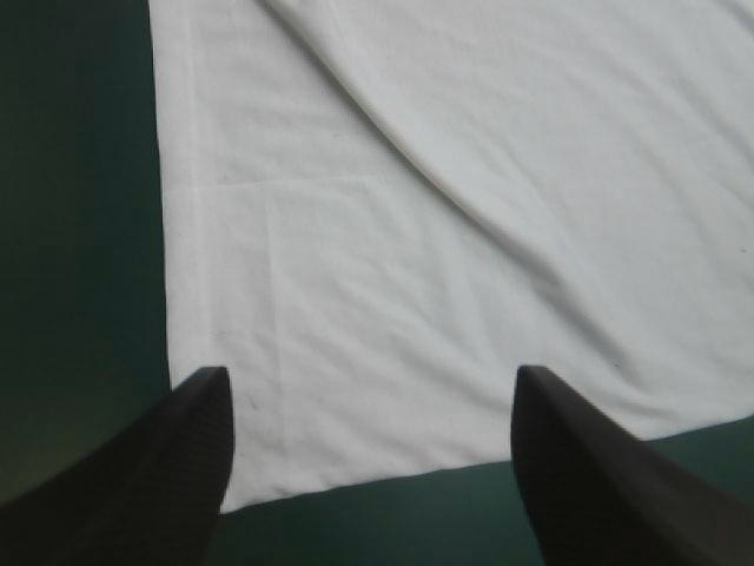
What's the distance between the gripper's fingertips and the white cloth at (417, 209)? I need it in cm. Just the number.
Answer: 21.1
